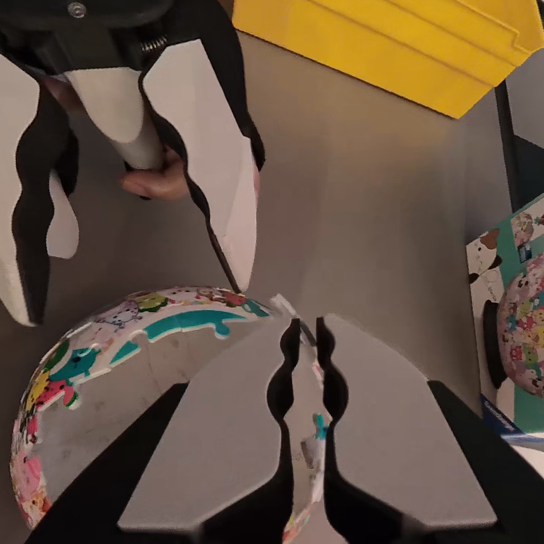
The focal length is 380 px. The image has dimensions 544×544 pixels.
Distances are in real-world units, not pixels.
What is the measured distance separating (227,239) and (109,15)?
0.288 feet

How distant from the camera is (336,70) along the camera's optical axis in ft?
1.410

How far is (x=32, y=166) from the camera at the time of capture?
15.2 centimetres

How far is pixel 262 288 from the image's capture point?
0.949ft

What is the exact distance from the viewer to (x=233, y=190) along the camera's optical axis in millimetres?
146

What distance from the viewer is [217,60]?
0.162 metres

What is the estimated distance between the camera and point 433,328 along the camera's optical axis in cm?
32.1

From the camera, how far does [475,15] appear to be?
1.171 feet

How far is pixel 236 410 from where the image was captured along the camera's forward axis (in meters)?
0.084

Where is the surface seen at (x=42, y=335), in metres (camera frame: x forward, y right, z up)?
(0.233, -0.130, -0.041)

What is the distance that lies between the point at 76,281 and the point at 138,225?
5.6 centimetres

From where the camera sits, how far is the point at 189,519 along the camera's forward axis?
60 mm

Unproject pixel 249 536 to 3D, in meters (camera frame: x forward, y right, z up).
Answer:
(0.064, -0.004, -0.050)

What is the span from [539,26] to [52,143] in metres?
0.442

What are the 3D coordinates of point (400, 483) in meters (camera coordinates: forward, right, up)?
(0.062, 0.024, -0.040)
